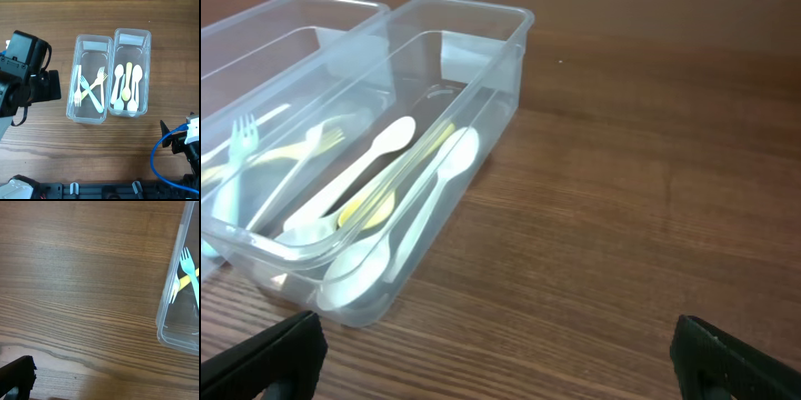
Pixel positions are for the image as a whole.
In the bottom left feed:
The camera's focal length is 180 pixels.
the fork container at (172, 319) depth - 0.389 meters
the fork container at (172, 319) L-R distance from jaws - 0.110 meters to the right
